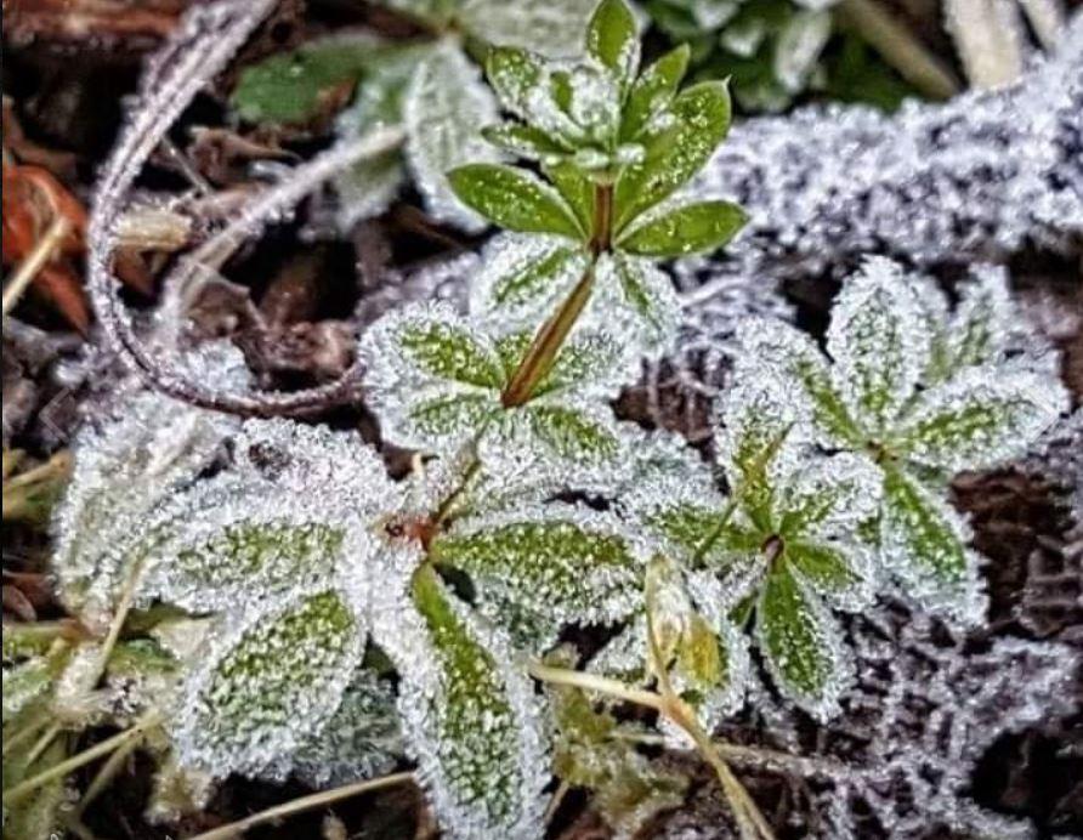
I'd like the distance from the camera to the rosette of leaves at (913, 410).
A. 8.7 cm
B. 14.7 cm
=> B
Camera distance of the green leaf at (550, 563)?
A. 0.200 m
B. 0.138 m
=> B
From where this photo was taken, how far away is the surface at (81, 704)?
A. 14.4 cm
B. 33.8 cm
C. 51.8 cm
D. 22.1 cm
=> A
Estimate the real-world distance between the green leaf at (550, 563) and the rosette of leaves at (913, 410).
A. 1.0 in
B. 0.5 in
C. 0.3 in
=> A
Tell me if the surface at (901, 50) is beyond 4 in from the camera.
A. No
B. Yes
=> B
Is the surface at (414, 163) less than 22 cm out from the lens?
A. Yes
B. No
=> A
